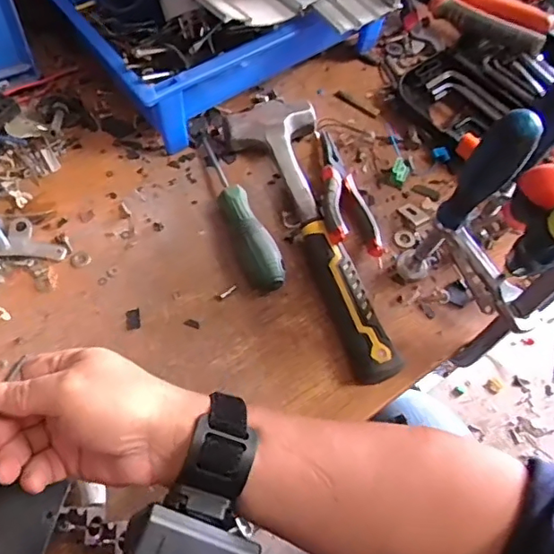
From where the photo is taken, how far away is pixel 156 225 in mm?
513

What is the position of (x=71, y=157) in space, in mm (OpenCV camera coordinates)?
(-210, -121, 545)

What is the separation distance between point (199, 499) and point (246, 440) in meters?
0.041

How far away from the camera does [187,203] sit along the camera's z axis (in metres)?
0.530

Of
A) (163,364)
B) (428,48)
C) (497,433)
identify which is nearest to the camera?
(163,364)

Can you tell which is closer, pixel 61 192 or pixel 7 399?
pixel 7 399

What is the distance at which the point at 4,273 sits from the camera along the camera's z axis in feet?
1.556

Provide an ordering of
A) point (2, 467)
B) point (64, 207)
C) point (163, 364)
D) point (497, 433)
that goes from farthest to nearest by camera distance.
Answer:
point (497, 433) > point (64, 207) > point (163, 364) > point (2, 467)

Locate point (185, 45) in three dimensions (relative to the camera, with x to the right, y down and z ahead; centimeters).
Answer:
(-8.5, -21.2, 49.8)

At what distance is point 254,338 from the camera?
0.467 metres

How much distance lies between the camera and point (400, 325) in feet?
1.562

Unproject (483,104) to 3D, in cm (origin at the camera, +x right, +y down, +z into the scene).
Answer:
(21.8, -18.2, 58.8)

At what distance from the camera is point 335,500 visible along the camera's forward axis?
0.966 feet

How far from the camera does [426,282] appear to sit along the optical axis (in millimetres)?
503

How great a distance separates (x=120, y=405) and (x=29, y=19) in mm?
513

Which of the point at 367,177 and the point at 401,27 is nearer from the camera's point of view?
the point at 367,177

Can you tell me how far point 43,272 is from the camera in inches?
18.80

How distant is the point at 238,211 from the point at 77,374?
9.73 inches

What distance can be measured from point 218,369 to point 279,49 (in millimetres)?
320

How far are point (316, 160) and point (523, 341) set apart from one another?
81.9 centimetres

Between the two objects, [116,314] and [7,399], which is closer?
[7,399]

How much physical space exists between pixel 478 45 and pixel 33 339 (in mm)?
557

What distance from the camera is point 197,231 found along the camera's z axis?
0.516 metres
